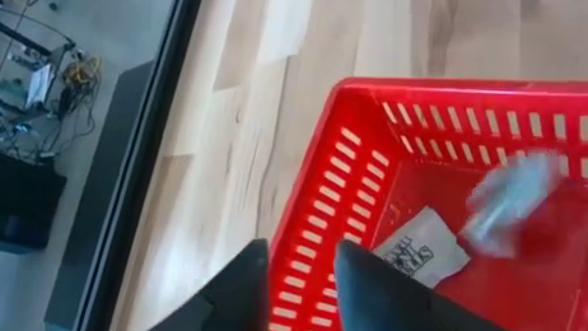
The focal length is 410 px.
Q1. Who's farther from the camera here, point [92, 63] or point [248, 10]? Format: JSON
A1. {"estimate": "point [92, 63]"}

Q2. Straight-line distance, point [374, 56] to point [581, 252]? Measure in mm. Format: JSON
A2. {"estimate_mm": 149}

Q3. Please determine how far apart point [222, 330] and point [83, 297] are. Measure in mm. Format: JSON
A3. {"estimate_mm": 304}

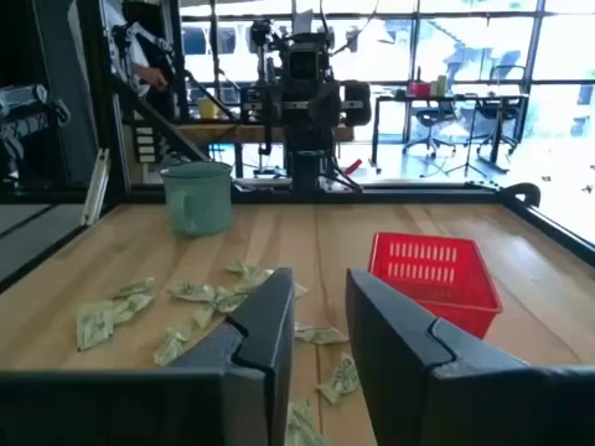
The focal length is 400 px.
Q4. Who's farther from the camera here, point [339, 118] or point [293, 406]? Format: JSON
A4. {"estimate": "point [339, 118]"}

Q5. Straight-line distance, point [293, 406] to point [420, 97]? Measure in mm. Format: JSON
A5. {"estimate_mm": 4023}

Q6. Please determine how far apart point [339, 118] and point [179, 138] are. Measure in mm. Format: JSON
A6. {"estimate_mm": 322}

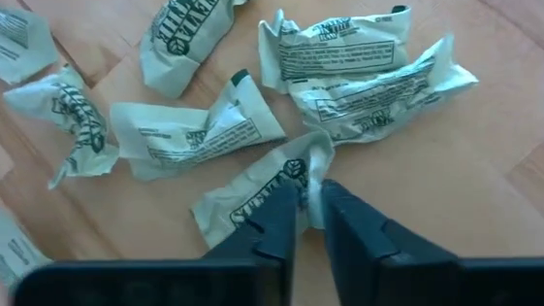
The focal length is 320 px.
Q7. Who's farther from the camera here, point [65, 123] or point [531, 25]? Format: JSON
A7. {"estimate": "point [65, 123]"}

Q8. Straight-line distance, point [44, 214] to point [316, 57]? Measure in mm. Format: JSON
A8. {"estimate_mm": 120}

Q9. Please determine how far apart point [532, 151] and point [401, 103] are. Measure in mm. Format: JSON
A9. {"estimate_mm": 46}

